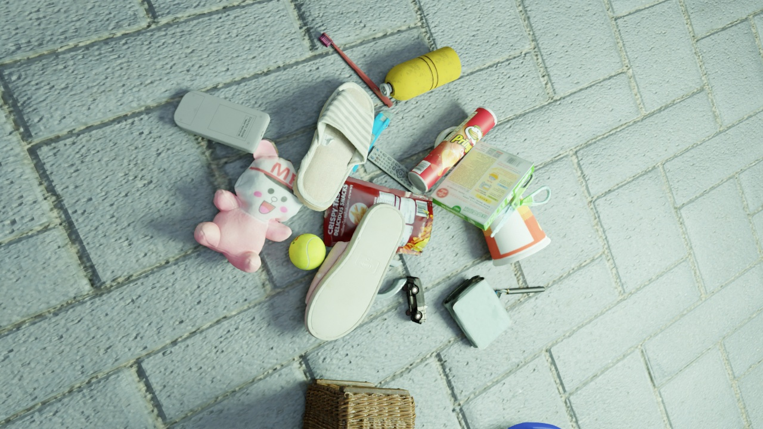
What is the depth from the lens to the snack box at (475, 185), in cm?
107.5
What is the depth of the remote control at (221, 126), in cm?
92.5
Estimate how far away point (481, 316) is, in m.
1.092
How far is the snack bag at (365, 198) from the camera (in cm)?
103.6
